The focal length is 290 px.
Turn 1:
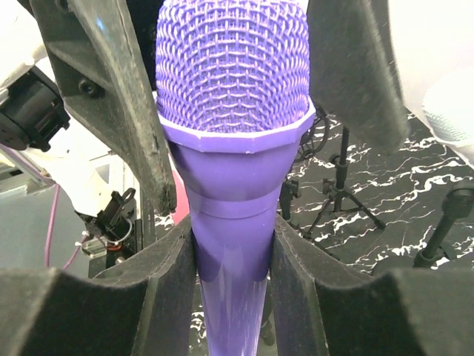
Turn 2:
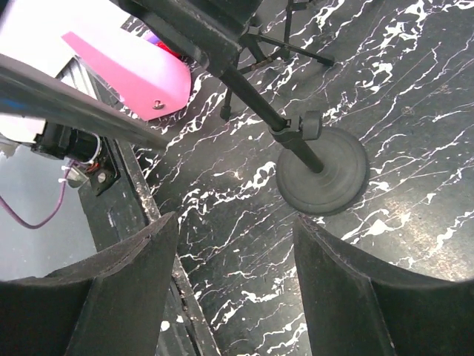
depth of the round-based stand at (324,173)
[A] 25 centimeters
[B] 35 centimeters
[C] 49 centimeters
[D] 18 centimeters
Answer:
[B]
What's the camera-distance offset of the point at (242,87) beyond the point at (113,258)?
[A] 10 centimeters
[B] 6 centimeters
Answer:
[A]
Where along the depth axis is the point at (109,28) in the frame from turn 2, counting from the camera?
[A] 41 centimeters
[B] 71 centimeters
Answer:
[A]
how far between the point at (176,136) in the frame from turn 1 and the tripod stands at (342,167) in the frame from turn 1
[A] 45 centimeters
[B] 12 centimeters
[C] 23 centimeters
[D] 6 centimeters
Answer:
[A]
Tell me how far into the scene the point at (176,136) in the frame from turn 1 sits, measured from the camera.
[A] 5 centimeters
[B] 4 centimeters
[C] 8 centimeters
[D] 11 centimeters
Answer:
[C]
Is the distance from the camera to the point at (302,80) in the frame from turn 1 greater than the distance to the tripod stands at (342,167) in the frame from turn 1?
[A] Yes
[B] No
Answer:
[B]
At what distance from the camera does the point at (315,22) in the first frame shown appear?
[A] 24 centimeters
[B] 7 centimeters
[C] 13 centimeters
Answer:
[C]
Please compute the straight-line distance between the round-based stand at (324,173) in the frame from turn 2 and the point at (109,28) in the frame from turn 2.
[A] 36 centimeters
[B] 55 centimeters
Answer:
[A]
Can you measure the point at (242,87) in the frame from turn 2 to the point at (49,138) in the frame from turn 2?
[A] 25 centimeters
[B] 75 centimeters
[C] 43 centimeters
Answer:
[C]
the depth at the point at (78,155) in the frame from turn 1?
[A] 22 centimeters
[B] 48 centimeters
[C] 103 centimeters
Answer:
[B]
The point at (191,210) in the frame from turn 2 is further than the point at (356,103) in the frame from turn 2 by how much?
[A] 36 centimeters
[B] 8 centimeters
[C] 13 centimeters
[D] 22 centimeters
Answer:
[B]
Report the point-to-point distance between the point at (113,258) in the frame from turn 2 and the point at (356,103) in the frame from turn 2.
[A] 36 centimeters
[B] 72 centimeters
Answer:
[A]
